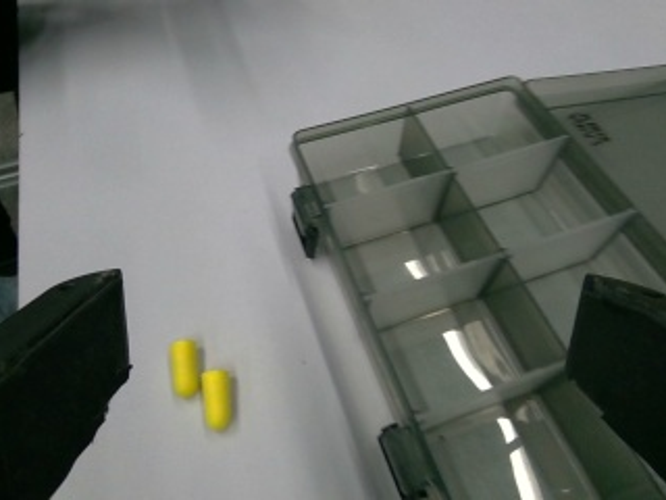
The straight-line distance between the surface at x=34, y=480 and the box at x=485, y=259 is 17 cm.
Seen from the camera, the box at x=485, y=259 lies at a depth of 19 cm.
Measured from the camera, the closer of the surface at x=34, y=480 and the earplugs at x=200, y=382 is the surface at x=34, y=480.
